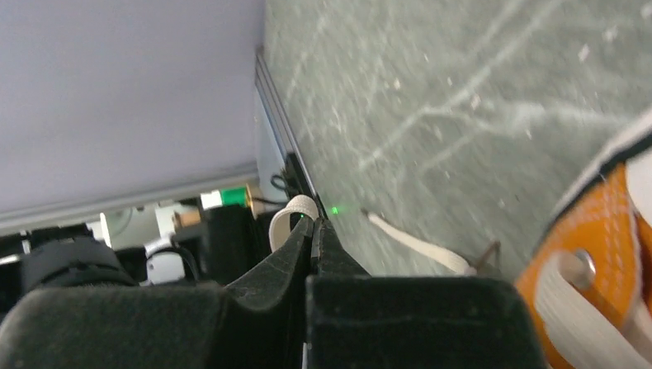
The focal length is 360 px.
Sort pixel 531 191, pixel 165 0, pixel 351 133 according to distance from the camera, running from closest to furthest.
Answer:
pixel 531 191, pixel 351 133, pixel 165 0

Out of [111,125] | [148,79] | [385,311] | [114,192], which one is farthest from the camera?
[114,192]

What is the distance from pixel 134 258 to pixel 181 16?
1.045ft

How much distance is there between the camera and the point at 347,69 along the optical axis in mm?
287

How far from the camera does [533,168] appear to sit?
14.4cm

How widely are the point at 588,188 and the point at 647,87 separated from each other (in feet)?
0.145

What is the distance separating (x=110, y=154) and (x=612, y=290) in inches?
27.62

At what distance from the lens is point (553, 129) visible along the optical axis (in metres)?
0.133

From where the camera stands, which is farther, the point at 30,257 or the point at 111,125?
the point at 111,125

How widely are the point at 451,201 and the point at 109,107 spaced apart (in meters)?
0.551

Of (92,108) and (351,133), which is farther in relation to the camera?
(92,108)

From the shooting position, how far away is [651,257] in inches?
2.79

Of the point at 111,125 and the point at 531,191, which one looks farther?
the point at 111,125

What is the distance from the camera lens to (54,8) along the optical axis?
420 mm

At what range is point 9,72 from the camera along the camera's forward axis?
45.9cm

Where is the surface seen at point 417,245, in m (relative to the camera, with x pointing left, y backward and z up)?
(-0.061, -0.239, -0.041)

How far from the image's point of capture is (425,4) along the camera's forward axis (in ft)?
0.605

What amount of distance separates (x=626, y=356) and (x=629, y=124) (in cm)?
7.6

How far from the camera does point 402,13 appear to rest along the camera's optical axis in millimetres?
204

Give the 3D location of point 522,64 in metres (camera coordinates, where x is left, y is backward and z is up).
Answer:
(-0.078, -0.139, 0.047)

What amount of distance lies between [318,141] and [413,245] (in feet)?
0.581

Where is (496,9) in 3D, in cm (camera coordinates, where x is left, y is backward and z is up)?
(-7.1, -14.5, 7.2)

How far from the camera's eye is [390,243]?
0.276m
